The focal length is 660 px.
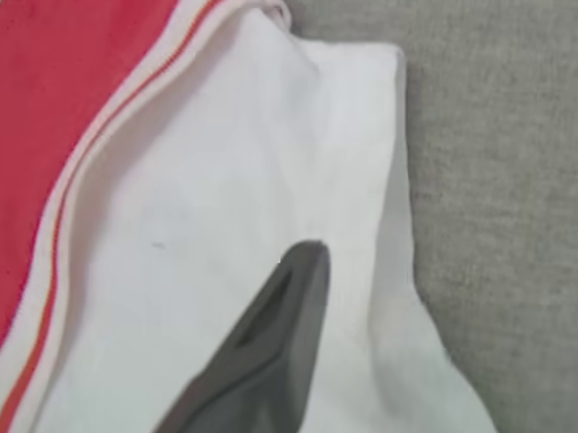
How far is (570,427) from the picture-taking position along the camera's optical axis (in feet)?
0.433

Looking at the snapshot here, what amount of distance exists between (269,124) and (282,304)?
0.079 meters

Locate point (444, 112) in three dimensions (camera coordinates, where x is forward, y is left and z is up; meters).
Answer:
(0.161, -0.039, 0.027)

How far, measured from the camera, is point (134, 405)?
16.9 cm

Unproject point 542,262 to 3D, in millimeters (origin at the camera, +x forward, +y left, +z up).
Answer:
(142, -58, -10)

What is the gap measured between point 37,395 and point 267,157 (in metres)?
0.084

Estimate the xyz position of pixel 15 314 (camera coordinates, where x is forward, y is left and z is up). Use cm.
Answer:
(18.7, 6.9, -2.5)

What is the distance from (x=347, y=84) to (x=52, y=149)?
0.088 m

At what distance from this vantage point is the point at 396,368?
14.4 cm

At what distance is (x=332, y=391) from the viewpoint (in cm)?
14.9

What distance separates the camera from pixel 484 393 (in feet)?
0.461

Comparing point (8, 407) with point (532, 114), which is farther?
point (8, 407)

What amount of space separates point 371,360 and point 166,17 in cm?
10.6

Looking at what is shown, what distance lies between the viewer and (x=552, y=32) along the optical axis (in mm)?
157

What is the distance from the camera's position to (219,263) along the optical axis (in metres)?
0.165

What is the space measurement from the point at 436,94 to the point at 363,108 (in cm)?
2.2

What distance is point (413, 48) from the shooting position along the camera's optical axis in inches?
6.64

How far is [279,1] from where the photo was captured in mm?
180

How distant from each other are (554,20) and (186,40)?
0.095 m

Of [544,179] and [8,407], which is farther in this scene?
[8,407]
